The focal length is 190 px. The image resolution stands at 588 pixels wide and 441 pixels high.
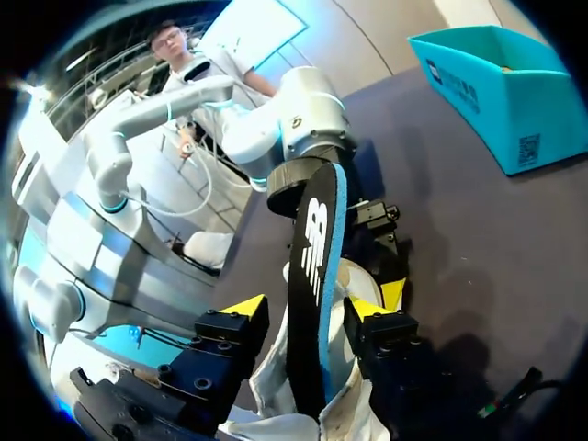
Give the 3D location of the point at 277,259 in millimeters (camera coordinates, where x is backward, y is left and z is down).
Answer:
(-357, 54, 63)

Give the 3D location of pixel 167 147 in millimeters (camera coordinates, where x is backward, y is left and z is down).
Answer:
(-1557, 1494, -844)

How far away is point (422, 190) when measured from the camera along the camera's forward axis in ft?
0.752

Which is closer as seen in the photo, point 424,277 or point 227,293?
point 424,277

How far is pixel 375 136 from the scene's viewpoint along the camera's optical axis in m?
0.361

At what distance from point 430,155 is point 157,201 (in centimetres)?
239.1

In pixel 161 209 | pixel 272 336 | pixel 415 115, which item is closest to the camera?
pixel 272 336

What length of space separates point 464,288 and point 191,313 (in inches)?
32.50

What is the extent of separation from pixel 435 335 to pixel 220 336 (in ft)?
0.605

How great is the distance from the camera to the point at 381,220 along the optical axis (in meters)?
0.163

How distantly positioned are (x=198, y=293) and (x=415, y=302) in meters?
0.789

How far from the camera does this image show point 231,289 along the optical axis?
413 millimetres

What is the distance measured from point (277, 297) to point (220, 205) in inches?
85.13

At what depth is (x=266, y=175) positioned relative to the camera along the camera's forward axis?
33.7cm

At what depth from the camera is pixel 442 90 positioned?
256 mm

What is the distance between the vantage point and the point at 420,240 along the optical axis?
0.201 metres

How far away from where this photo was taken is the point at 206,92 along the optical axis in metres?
0.413

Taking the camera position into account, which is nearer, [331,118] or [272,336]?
[331,118]

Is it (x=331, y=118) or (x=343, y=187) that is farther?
(x=331, y=118)

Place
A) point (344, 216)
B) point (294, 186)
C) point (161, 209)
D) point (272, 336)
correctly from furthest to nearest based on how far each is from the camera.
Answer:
point (161, 209) → point (272, 336) → point (294, 186) → point (344, 216)

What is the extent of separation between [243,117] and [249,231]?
0.297 m

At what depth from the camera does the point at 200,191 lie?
2.006 m

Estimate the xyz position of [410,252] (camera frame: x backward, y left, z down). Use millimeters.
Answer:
(-202, -121, 31)
